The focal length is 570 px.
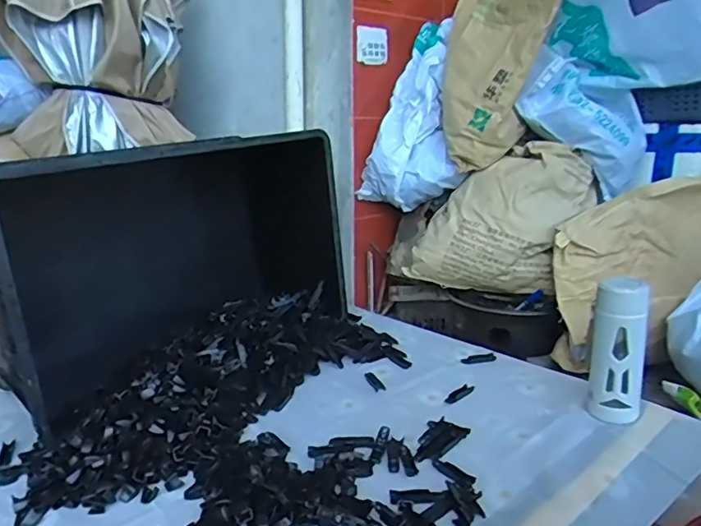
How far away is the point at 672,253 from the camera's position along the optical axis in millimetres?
1188

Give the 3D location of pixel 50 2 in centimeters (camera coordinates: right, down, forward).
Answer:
(-72.6, -62.9, 136.8)

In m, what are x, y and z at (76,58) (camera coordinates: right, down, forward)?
(-0.695, -0.518, 1.434)

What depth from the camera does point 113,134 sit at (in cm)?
147.2

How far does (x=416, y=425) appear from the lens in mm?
841

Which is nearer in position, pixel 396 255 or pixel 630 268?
pixel 630 268

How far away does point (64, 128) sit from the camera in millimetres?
1422

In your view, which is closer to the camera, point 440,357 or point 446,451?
point 446,451

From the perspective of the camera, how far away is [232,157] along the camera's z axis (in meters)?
1.163

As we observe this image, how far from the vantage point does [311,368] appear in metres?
1.029

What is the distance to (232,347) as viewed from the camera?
0.989 m

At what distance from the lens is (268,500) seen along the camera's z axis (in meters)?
0.665

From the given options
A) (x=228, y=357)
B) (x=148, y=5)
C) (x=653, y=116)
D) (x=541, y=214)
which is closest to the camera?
(x=228, y=357)

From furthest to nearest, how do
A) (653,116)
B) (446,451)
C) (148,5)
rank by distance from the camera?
(148,5) > (653,116) > (446,451)

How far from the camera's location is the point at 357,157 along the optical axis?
1356 millimetres

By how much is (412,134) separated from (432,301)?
39.1 centimetres

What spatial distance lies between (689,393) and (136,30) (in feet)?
4.747

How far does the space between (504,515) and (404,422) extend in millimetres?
224

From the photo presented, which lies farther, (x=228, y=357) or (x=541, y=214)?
(x=541, y=214)

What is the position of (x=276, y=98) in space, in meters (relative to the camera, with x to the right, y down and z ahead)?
(-0.197, -0.439, 1.507)

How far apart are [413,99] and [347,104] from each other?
160 millimetres

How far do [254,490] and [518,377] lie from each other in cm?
49.5

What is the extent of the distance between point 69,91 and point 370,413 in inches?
47.23
